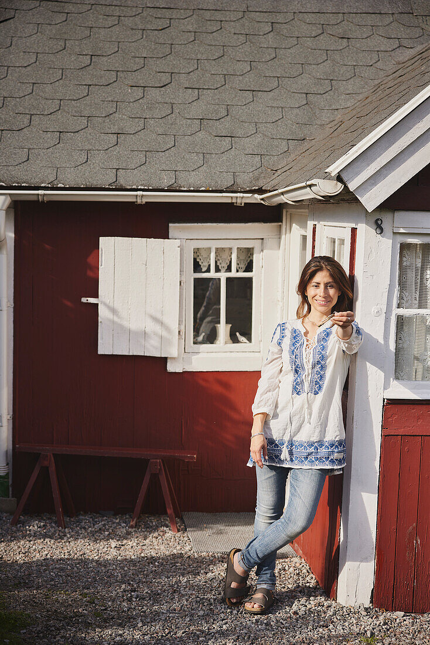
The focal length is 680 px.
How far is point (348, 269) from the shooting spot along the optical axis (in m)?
4.45

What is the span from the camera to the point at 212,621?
4430 mm

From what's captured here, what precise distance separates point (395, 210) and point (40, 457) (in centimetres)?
365

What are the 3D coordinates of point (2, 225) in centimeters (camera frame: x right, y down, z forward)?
(-179, -82, 572)

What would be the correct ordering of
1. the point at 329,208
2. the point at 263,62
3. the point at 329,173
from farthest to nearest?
the point at 263,62 → the point at 329,208 → the point at 329,173

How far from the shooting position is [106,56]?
259 inches

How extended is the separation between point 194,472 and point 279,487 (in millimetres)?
1837

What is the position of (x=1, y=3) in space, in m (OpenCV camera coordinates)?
(-2.14, -3.19, 6.79)

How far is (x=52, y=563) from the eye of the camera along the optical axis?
5.23 m

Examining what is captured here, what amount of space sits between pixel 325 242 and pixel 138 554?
286 centimetres

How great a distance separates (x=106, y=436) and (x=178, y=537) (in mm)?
1107

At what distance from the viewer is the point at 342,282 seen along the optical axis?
428 cm

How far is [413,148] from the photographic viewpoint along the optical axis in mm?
4066

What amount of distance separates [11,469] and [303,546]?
2678mm

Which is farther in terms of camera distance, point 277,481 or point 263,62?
point 263,62

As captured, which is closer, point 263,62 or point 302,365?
point 302,365

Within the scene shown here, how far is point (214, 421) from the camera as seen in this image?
6188mm

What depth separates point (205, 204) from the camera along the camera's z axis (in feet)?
19.7

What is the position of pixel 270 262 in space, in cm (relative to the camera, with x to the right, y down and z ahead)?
(50, -54, 612)

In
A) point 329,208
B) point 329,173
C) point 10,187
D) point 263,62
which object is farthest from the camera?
point 263,62

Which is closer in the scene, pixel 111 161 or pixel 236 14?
pixel 111 161

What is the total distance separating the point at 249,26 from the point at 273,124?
1.40 meters

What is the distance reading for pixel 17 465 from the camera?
6.13 m
